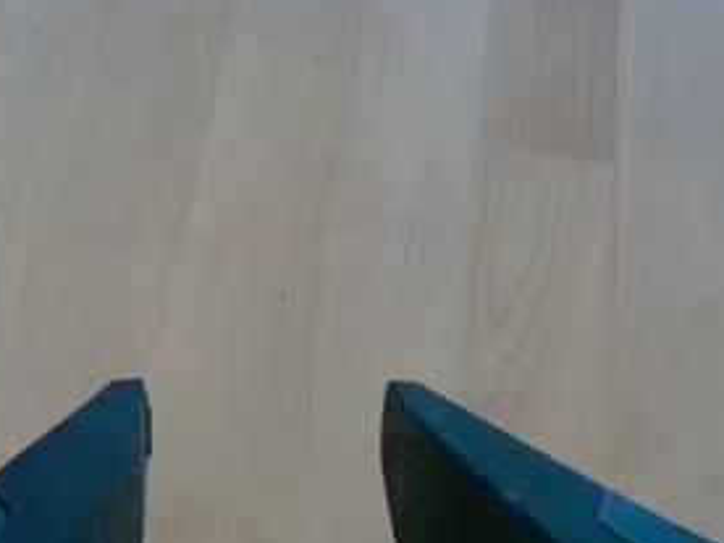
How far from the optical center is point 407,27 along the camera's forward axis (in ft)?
1.100

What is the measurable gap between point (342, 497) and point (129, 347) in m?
0.081

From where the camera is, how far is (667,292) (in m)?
0.304

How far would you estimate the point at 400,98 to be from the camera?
321mm

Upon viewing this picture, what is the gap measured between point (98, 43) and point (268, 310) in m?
0.127

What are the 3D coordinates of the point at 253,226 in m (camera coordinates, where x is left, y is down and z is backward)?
(0.038, -0.015, -0.291)

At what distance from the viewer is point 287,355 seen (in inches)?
10.79

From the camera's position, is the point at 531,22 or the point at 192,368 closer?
the point at 192,368

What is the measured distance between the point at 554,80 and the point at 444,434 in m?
0.264

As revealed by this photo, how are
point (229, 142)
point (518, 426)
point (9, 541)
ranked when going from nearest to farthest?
1. point (9, 541)
2. point (518, 426)
3. point (229, 142)

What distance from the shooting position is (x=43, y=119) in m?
0.297

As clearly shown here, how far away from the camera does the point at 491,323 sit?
29.0cm

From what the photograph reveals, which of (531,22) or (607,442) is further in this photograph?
(531,22)

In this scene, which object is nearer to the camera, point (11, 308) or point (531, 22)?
point (11, 308)

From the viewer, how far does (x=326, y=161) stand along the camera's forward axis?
1.004 feet

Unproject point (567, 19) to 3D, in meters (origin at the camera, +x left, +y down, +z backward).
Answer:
(-0.075, -0.096, -0.347)

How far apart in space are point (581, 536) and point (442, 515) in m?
0.018

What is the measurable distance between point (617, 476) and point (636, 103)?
137mm

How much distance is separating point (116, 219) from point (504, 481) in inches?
9.01

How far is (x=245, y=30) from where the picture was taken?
1.066 ft

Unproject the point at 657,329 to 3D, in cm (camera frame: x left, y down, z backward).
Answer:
(-9.2, 1.9, -29.8)

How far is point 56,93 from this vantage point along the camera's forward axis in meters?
0.302

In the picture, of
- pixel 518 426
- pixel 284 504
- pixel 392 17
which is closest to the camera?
pixel 284 504
